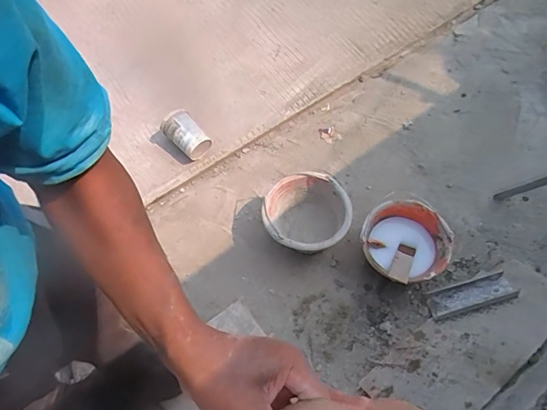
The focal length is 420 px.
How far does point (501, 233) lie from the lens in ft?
4.400

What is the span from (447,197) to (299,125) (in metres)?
0.592

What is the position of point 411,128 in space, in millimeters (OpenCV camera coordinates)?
(514, -287, 1567)

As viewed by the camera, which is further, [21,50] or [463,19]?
[463,19]

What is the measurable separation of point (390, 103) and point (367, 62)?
0.210m

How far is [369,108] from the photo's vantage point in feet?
5.300

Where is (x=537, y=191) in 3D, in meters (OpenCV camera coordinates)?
(0.865, -0.043, 1.370)

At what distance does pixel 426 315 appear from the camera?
1216mm

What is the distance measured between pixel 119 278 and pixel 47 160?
10.8cm

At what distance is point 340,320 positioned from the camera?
1.231 metres

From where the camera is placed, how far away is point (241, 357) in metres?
0.313

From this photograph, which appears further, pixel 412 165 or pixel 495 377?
pixel 412 165

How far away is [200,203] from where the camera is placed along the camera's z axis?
1436mm

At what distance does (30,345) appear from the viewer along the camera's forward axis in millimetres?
518

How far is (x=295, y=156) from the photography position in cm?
151.4

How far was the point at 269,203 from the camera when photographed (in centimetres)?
126.6

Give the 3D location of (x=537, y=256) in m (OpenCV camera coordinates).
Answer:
(0.823, 0.161, 1.308)

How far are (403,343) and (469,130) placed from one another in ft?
2.736

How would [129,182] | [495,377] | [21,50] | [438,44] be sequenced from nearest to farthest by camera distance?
1. [21,50]
2. [129,182]
3. [495,377]
4. [438,44]

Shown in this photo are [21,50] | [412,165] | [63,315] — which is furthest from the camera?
[412,165]

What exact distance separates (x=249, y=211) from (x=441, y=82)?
3.063ft

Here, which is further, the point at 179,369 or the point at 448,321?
the point at 448,321

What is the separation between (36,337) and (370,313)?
936 millimetres
